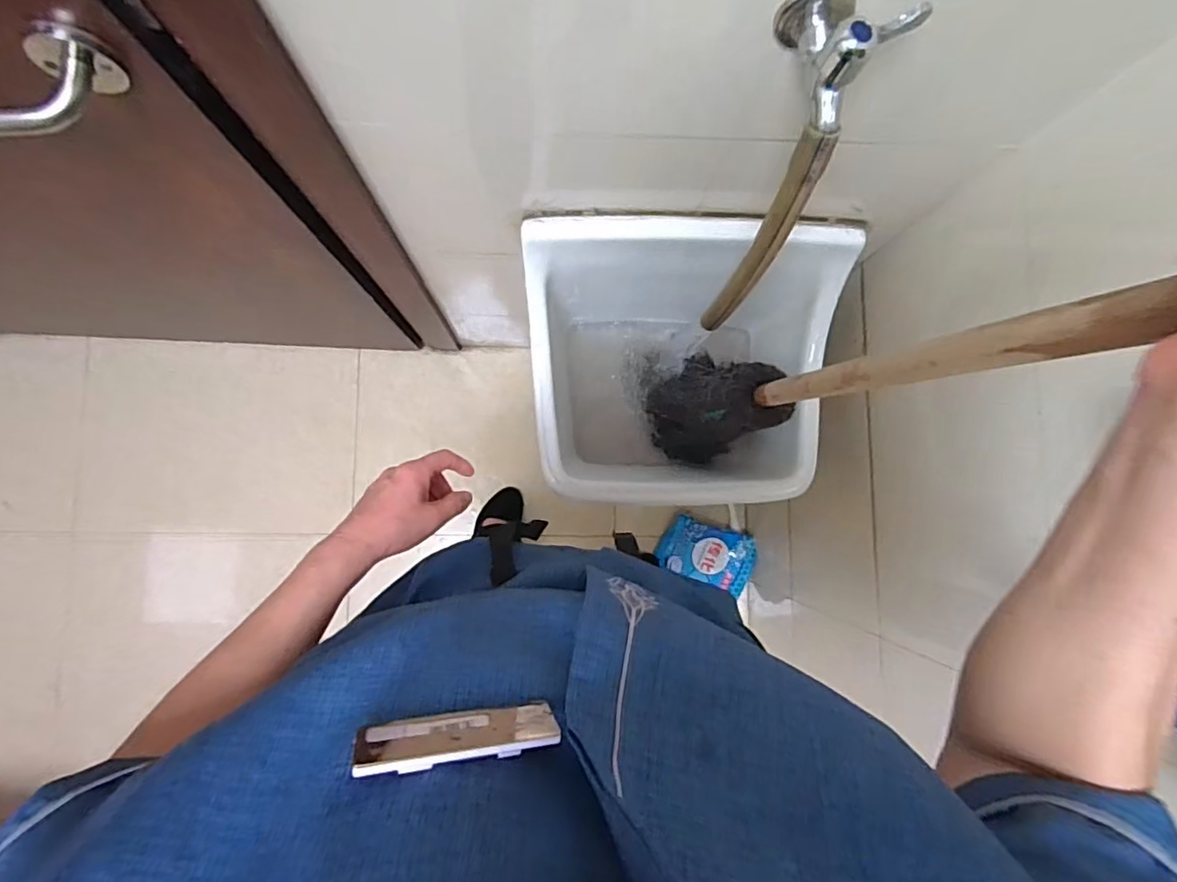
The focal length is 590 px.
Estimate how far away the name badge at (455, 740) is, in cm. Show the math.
Endpoints: (352, 757), (558, 723)
Actual span ≈ 7.4 cm
Span in the image = √((558 − 352)² + (757 − 723)²) = 209 px
Distance = focal length × actual span / span in the image = 590 × 7.4 / 209 = 20.9 cm
